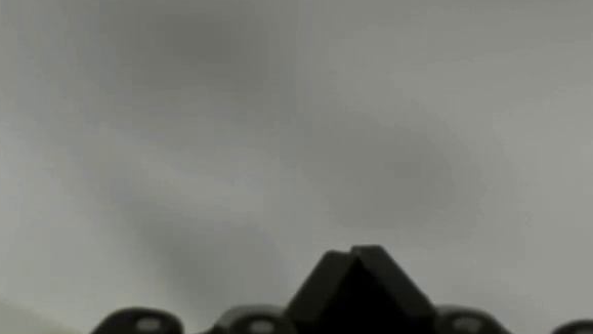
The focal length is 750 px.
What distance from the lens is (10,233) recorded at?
0.748ft

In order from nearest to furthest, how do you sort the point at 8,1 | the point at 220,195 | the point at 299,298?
the point at 299,298 < the point at 8,1 < the point at 220,195

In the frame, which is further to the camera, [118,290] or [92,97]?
[118,290]

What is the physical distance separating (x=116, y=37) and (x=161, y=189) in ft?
0.153

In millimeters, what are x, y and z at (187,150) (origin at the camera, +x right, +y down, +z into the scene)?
(-32, -5, 220)

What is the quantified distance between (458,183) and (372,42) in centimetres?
4.9

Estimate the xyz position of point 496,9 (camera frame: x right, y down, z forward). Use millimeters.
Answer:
(52, -41, 209)

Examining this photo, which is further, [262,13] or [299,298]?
[262,13]

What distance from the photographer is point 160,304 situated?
0.777 ft

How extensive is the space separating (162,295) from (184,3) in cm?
9.2

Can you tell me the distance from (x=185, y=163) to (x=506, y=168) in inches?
3.64

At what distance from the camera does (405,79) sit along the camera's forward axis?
214 millimetres

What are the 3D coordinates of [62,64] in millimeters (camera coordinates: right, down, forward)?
(-67, -29, 211)

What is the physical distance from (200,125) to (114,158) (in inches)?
1.11

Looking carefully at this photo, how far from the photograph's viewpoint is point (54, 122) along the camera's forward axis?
216 millimetres

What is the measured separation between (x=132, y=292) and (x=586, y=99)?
0.145m

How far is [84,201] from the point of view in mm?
225

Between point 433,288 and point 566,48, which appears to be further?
point 433,288

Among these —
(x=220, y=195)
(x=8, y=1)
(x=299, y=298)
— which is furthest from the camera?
(x=220, y=195)

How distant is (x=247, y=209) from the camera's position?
226 millimetres

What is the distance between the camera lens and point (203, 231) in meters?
0.229

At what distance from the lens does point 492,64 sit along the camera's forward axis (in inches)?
8.40

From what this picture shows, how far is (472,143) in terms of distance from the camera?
221 millimetres
